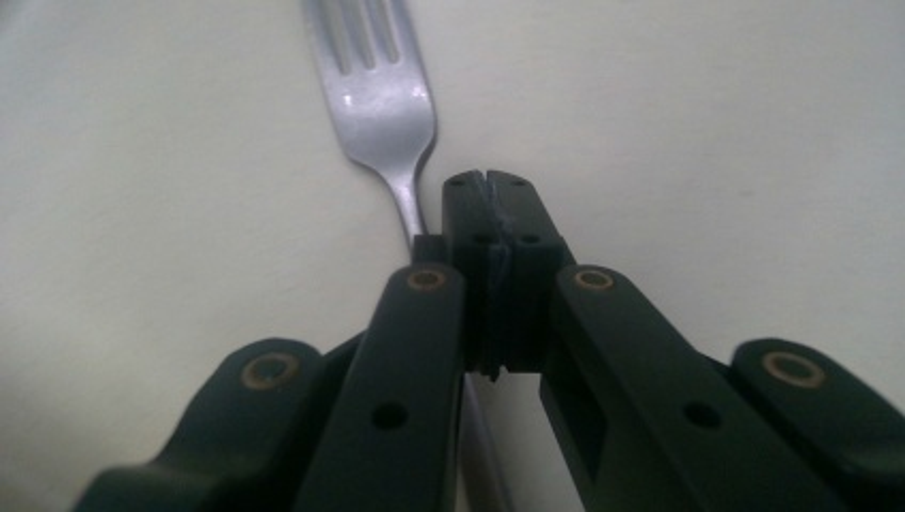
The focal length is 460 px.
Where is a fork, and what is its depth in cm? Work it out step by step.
Location: (378, 97)
Opposite edges: (335, 127), (431, 100)
Size in the image = √((431 − 335)² + (127 − 100)²) = 100 px
Physical size ≈ 2.3 cm
Distance = focal length × physical size / size in the image = 460 × 2.3 / 100 = 10.6 cm
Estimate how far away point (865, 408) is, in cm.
5.6
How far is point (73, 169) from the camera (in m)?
0.106
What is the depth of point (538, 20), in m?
0.107
